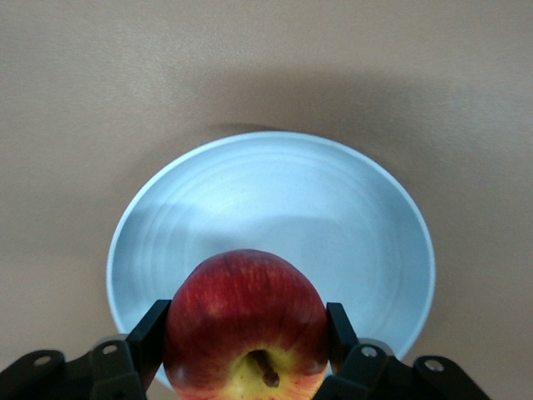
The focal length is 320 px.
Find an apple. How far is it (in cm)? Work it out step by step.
Pixel: (246, 322)
Edge pixels: (166, 324), (326, 324)
Span in pixels = 326 - 166 = 160 px
Actual span ≈ 6.7 cm
Distance from the camera = focal length * actual span / span in pixels = 320 * 6.7 / 160 = 13.4 cm
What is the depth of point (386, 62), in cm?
18.6
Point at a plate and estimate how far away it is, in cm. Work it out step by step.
Pixel: (301, 197)
Edge pixels: (118, 224), (433, 253)
Span in pixels = sqrt((433 - 118)^2 + (253 - 224)^2) = 316 px
Actual span ≈ 18.9 cm
Distance from the camera = focal length * actual span / span in pixels = 320 * 18.9 / 316 = 19.1 cm
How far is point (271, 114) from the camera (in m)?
0.194
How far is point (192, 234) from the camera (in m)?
0.209
